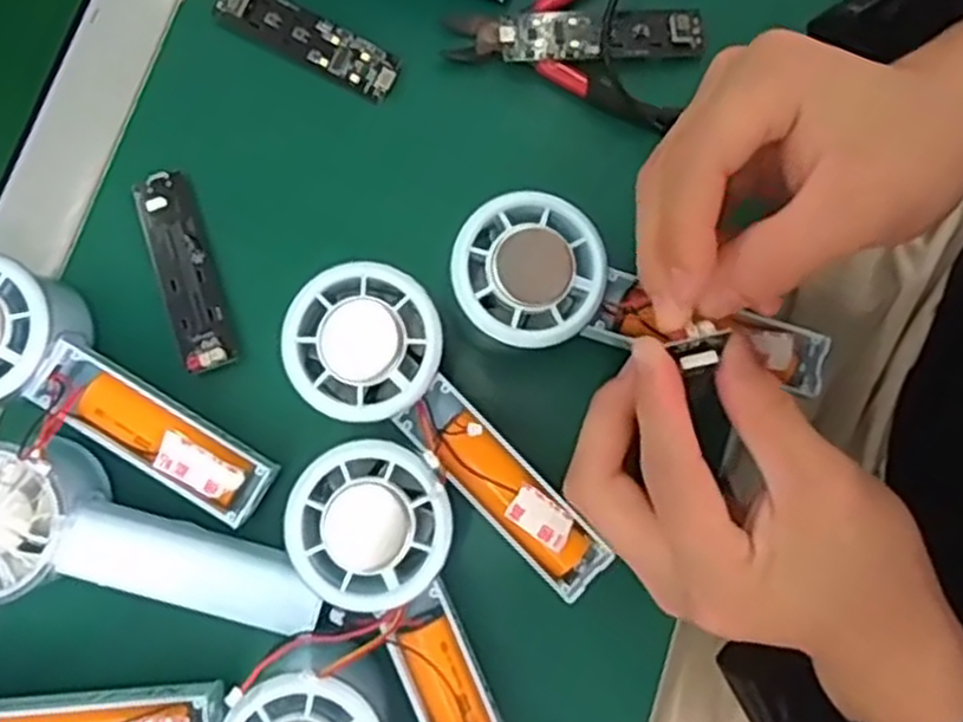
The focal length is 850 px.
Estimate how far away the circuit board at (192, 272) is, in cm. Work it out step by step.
Edge pixels: (156, 172), (217, 370)
Physical size ~ 9.0 cm
Size in the image = sqrt((217 - 156)**2 + (370 - 172)**2) = 207 px
Distance from the camera = focal length * physical size / size in the image = 850 * 9.0 / 207 = 37.0 cm
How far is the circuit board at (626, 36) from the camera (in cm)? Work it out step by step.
Edge pixels: (496, 39), (703, 34)
Physical size ~ 9.3 cm
Size in the image = sqrt((703 - 496)**2 + (39 - 34)**2) = 207 px
Distance from the camera = focal length * physical size / size in the image = 850 * 9.3 / 207 = 38.2 cm
